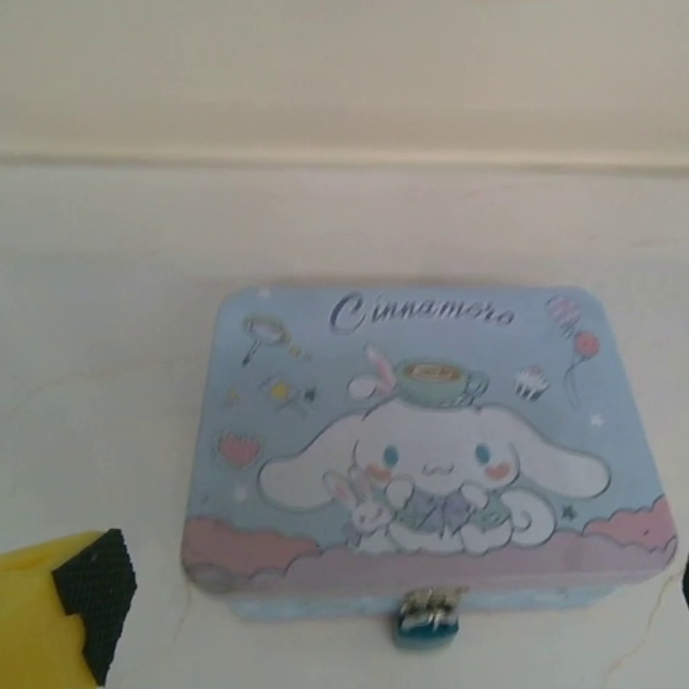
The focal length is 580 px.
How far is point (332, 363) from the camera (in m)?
0.24
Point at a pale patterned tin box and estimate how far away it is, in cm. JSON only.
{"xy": [402, 440], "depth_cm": 21.9}
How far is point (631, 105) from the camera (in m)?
0.42
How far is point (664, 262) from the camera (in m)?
0.39
